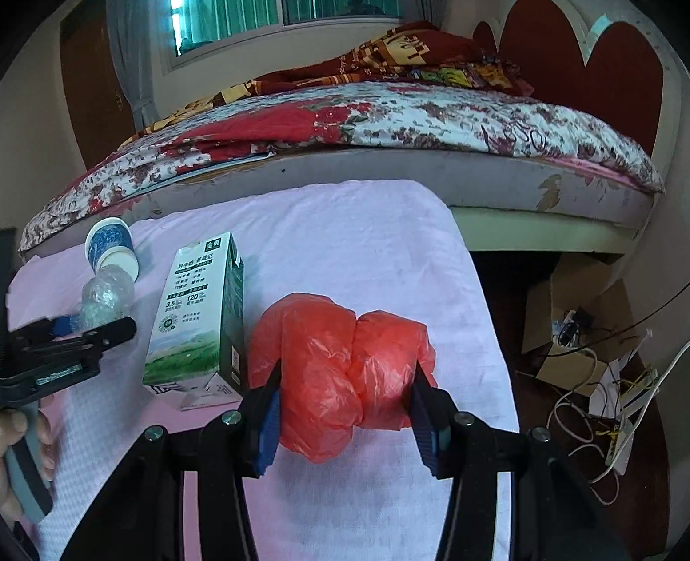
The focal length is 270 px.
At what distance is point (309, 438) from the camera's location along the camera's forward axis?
0.085 meters

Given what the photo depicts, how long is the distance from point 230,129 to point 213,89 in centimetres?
158.5

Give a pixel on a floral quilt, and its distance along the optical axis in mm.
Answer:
(388, 117), 332 mm

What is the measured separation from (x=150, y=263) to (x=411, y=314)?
284 mm

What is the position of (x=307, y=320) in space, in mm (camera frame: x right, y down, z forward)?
(-15, 15, 104)

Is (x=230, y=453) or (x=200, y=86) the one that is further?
(x=200, y=86)

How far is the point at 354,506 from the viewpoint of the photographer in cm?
9.6

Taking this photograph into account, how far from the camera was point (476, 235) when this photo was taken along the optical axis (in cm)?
45.5

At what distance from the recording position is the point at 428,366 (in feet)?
0.362

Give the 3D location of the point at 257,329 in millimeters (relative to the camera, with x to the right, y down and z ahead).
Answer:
(-42, 23, 125)

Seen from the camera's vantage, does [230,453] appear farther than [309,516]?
No

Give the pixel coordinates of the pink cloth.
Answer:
[343,237]

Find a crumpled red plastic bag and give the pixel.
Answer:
[339,370]

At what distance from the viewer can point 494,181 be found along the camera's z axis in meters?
0.366

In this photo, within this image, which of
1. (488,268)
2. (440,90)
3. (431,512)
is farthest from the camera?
(488,268)

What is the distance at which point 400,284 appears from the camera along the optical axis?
19.5 centimetres

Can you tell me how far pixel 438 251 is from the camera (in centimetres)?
21.8

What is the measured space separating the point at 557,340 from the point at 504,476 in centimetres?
65.3

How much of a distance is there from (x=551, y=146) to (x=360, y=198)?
1.189 feet

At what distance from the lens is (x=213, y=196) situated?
37.6 cm
